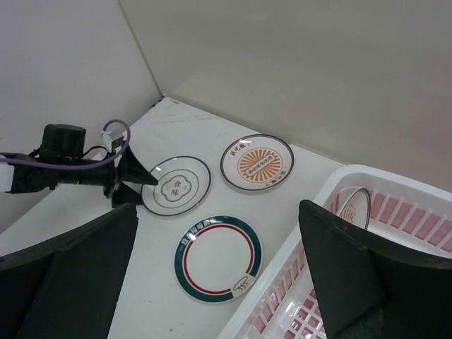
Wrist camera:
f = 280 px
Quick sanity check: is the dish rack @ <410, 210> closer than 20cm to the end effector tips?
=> no
